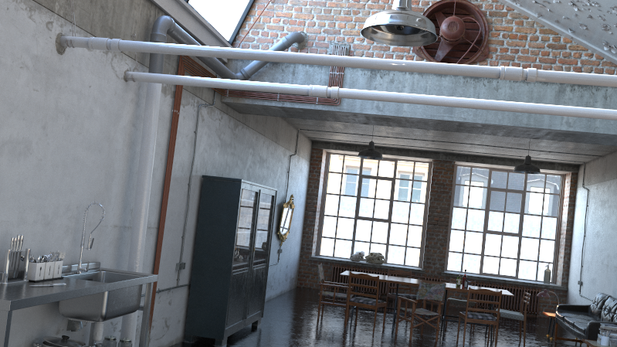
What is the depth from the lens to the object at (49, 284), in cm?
515.9
